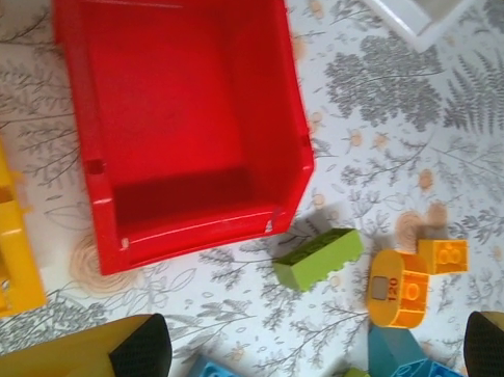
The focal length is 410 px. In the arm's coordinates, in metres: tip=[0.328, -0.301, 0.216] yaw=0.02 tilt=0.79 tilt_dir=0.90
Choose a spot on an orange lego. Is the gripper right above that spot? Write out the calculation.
Orange lego: pixel (408, 306)
Going straight down, the gripper lands at: (147, 272)
Offset right in the picture ≈ 0.192 m
Offset up in the picture ≈ -0.035 m
Picture right, in the arm's axes = (cos(yaw), sin(yaw)) = (cos(0.02), sin(0.02)) = (1.000, 0.020)
Picture up, in the arm's axes = (-sin(yaw), cos(yaw)) = (-0.020, 1.000)
Move = offset right * picture right + offset up * picture up = 0.192 * (1.000, 0.020) + (-0.035) * (-0.020, 1.000) = (0.193, -0.031) m
Target = tip + move = (0.328, -0.301) + (0.193, -0.031) = (0.521, -0.332) m
Length of the move = sqrt(0.193^2 + (-0.031)^2) = 0.195 m
Lined up (within 0.02 m)? 0.195 >= 0.02, so no
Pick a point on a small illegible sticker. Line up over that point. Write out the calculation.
Small illegible sticker: pixel (380, 291)
Going straight down, the gripper lands at: (147, 272)
Offset right in the picture ≈ 0.180 m
Offset up in the picture ≈ -0.024 m
Picture right, in the arm's axes = (cos(yaw), sin(yaw)) = (cos(0.02), sin(0.02)) = (1.000, 0.020)
Picture up, in the arm's axes = (-sin(yaw), cos(yaw)) = (-0.020, 1.000)
Move = offset right * picture right + offset up * picture up = 0.180 * (1.000, 0.020) + (-0.024) * (-0.020, 1.000) = (0.180, -0.020) m
Target = tip + move = (0.328, -0.301) + (0.180, -0.020) = (0.508, -0.321) m
Length of the move = sqrt(0.180^2 + (-0.020)^2) = 0.181 m
Lined up already (within 0.02 m)? 0.181 >= 0.02, so no
